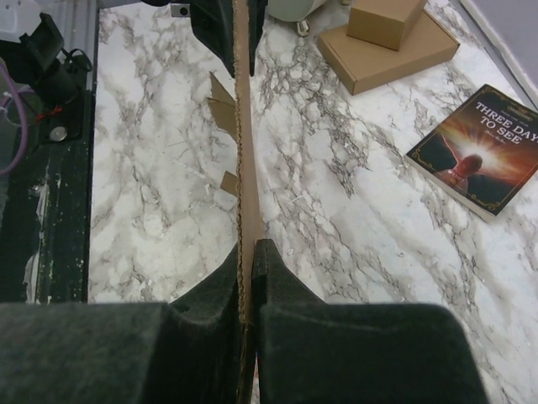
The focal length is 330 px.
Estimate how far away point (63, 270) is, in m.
0.451
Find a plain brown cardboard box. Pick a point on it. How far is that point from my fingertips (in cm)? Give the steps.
Where the fingertips would meet: pixel (255, 244), depth ≈ 14.9 cm
Plain brown cardboard box: pixel (383, 23), depth ≈ 52.2 cm
Ahead = object depth − fingertip depth = 52.2 − 14.9 = 37.3 cm
Right of the fingertips ≈ 18.7 cm
Down from the fingertips ≈ -30.5 cm
Straight-line distance = √(ahead² + right² + down²) = √(37.3² + 18.7² + (-30.5)²) = 51.7 cm
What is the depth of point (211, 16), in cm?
24.8
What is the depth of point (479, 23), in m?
0.625
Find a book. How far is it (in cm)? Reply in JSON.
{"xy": [479, 155], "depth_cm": 48.0}
